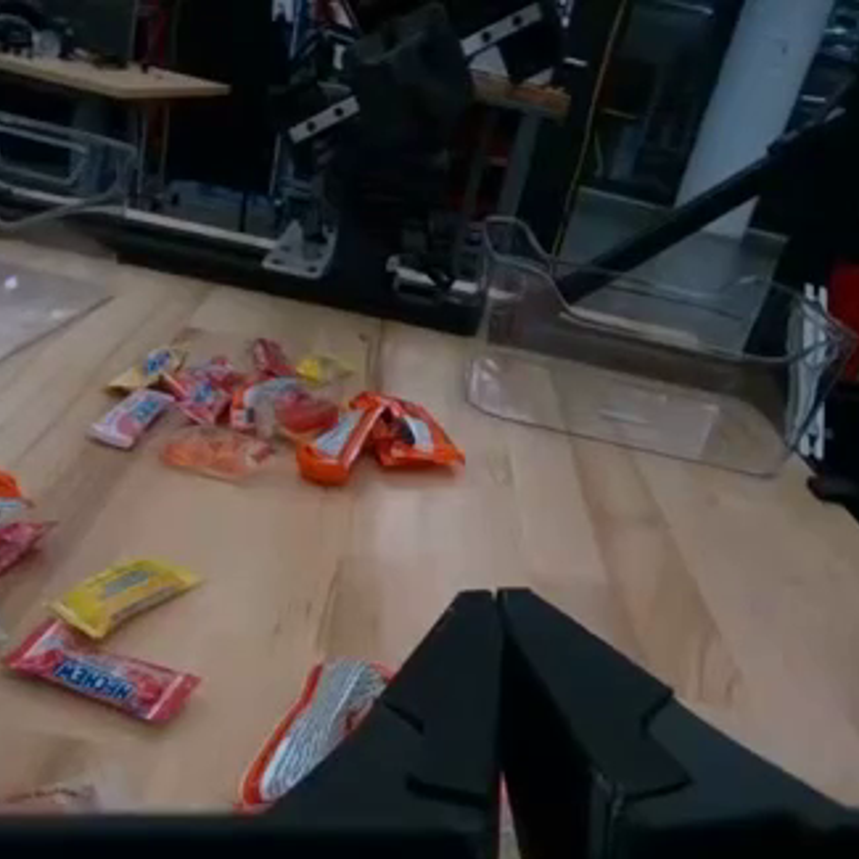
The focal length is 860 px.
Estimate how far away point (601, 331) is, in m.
0.69
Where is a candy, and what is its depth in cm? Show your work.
Position in the image: (133, 685)
Opposite edges: (24, 641), (182, 701)
Span in the image = √((182 - 24)² + (701 - 641)²) = 169 px
True span ≈ 6.1 cm
Depth = focal length × true span / span in the image = 860 × 6.1 / 169 = 31.0 cm
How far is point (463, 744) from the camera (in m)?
0.07
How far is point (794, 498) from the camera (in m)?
0.58
